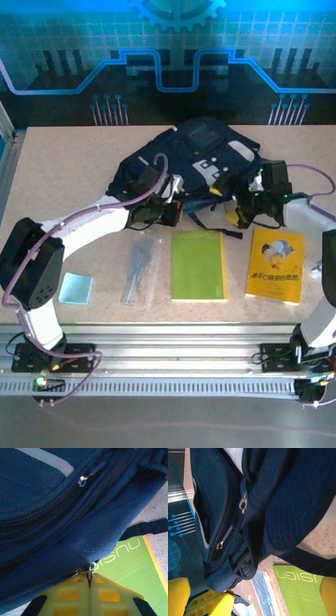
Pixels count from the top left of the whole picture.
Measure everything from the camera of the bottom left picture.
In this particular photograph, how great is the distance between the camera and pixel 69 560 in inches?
4.10

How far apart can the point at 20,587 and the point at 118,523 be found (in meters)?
0.10

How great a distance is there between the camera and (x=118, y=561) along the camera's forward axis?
0.663ft

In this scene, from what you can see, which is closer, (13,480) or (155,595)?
(13,480)

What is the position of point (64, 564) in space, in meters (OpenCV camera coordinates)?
(-0.015, 0.025, 0.104)

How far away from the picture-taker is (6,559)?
0.12 metres

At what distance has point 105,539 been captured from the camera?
0.11m

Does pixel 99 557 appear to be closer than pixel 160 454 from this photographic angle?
Yes

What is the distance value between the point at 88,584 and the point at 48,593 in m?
0.02

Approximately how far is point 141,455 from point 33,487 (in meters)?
0.12

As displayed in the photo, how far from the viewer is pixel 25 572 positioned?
11.0cm

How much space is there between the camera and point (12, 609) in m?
0.13

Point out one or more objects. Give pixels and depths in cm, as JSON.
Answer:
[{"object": "green notebook", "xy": [133, 567], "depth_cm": 20.9}, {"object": "navy fabric", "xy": [63, 518], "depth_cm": 12.6}]

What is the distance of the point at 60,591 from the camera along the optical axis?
7.0 centimetres

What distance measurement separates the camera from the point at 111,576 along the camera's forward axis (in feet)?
0.65

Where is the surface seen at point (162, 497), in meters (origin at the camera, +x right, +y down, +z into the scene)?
(0.145, -0.063, 0.244)

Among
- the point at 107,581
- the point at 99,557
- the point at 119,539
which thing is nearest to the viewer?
the point at 107,581

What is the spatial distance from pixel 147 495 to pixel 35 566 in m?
0.13
